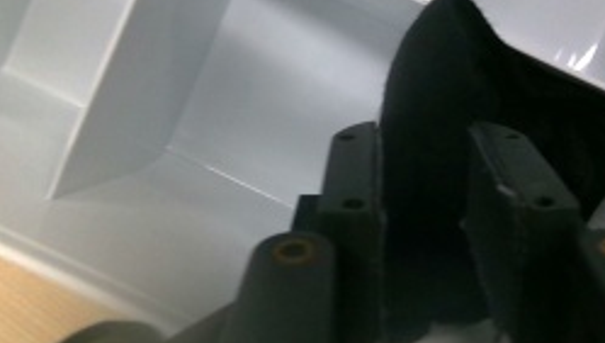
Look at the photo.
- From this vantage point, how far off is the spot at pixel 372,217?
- Around 7.3 cm.
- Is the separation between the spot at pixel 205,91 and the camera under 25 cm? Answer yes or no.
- yes
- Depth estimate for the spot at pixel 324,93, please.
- 17.0 cm, roughly.
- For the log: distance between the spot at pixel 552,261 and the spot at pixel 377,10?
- Just about 10.0 cm.
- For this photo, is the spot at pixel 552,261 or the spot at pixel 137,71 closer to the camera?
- I'd say the spot at pixel 552,261.
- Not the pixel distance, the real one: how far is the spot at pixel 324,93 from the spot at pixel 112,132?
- 6.3 cm
